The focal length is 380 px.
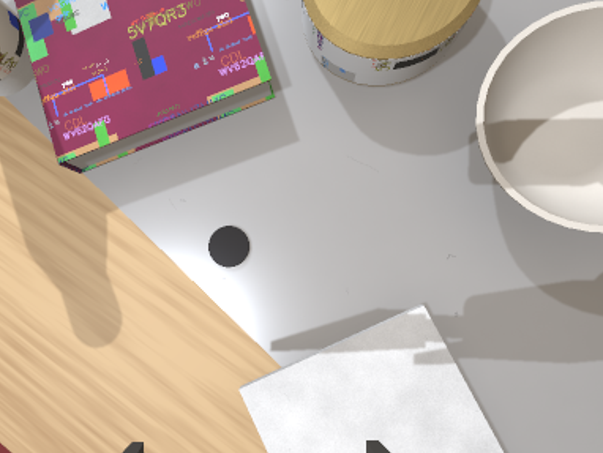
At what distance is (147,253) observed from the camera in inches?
8.39

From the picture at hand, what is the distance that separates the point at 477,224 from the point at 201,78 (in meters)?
0.165

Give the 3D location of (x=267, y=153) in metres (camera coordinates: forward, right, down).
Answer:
(0.218, -0.022, -0.041)

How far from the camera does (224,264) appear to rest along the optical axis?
0.209 meters

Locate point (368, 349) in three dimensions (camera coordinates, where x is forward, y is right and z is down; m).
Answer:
(0.199, 0.033, 0.064)

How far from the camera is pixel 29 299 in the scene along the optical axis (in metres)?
0.211

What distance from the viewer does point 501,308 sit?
207 mm

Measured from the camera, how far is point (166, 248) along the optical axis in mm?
213

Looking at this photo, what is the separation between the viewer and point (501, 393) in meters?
0.202

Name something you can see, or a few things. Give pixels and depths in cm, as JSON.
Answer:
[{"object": "tile", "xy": [397, 408], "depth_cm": 19.6}, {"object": "coin", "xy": [229, 247], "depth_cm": 21.0}, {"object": "book", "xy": [125, 7], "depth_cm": 20.6}]

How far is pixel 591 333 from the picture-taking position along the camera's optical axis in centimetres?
20.6

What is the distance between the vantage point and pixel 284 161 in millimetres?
217
